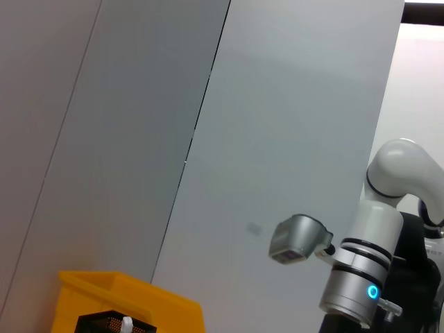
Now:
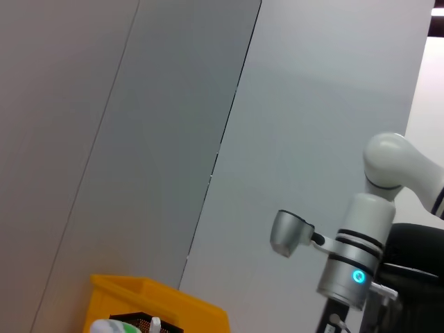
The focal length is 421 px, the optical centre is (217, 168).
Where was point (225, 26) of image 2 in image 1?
[197, 11]
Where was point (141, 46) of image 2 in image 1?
[108, 30]
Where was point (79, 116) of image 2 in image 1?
[42, 104]
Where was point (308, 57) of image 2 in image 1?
[282, 44]
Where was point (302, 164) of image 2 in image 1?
[276, 154]
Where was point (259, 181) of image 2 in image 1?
[233, 171]
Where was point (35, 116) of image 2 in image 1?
out of view
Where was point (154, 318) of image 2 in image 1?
[125, 318]
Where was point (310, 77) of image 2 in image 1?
[284, 65]
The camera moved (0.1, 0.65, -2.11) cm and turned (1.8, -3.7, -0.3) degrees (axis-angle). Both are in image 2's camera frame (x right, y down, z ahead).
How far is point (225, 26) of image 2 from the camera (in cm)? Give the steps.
In image 1: (197, 11)
Lens distortion: small
With the camera's turn undone = (197, 11) rotated by (-1.8, 3.7, 0.3) degrees = (225, 26)
Disparity in x = 225 - 225 = 0 px, too small to triangulate
Depth: about 92.4 cm
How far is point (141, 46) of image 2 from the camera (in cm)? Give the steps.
In image 1: (108, 30)
Lens distortion: small
With the camera's turn undone = (108, 30) rotated by (-1.8, 3.7, 0.3) degrees = (138, 46)
Disparity in x = 138 - 141 = -3 px, too small to triangulate
Depth: about 69.9 cm
